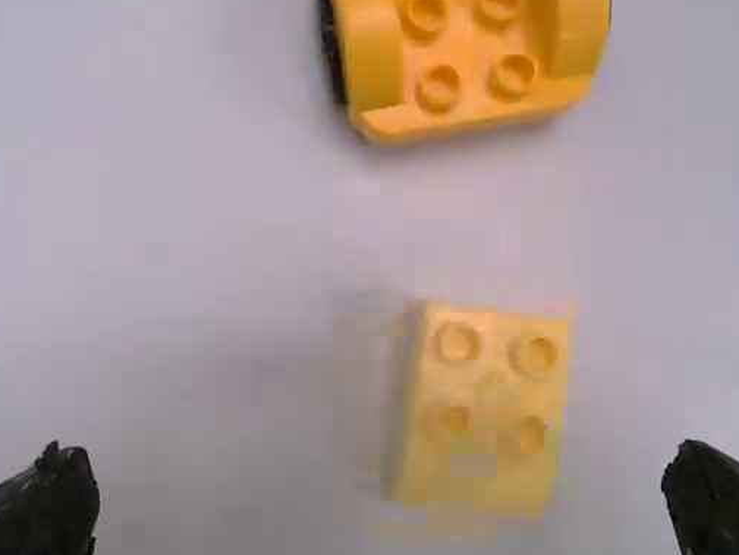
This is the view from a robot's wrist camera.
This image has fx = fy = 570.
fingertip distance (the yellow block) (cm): 3
